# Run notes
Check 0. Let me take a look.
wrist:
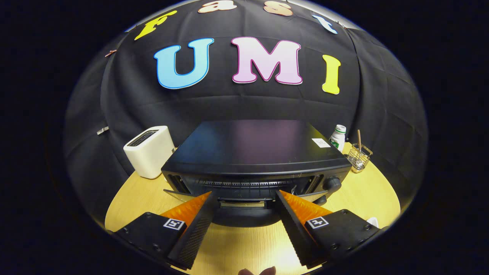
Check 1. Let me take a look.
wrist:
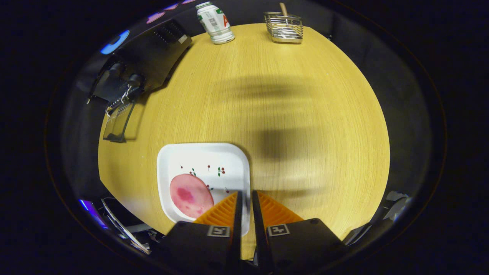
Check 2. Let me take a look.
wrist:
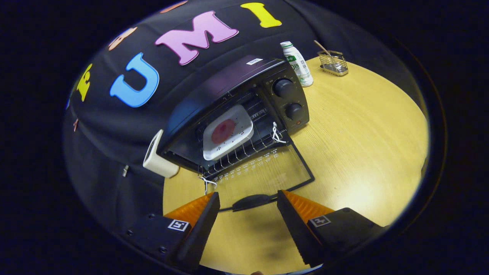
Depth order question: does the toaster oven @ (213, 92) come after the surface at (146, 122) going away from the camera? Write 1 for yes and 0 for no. 0
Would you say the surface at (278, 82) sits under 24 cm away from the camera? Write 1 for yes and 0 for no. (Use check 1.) 1
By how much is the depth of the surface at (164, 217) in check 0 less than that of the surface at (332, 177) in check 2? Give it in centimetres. 12.3 cm
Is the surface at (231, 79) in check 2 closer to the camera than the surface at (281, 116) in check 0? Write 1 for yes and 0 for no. 1
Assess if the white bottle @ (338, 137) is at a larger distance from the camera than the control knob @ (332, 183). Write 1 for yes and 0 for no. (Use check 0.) 1
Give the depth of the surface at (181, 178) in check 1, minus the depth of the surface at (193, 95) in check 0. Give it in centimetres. -38.8 cm
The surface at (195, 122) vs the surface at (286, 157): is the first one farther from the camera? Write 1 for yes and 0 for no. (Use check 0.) 1
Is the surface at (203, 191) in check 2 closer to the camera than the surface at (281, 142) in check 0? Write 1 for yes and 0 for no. 0
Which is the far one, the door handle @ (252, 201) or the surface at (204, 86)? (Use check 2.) the surface at (204, 86)
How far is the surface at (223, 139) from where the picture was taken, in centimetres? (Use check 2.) 29.1 cm
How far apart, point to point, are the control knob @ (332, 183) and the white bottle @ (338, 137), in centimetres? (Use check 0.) 23.9 cm
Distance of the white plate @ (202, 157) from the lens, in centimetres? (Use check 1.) 16.5 cm
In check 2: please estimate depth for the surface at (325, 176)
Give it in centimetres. 19.5 cm
